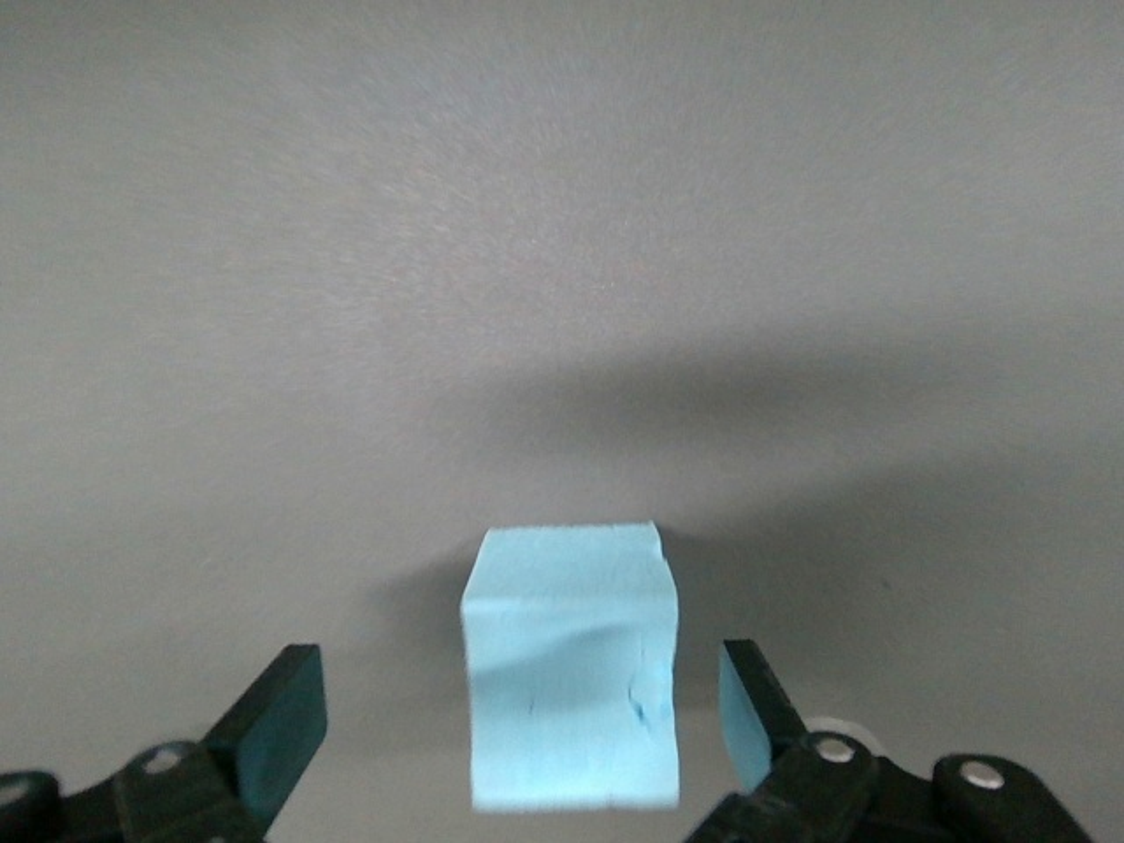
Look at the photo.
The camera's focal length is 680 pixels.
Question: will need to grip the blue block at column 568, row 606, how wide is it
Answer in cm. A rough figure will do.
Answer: 5 centimetres

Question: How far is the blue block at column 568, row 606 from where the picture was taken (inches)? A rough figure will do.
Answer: 7 inches

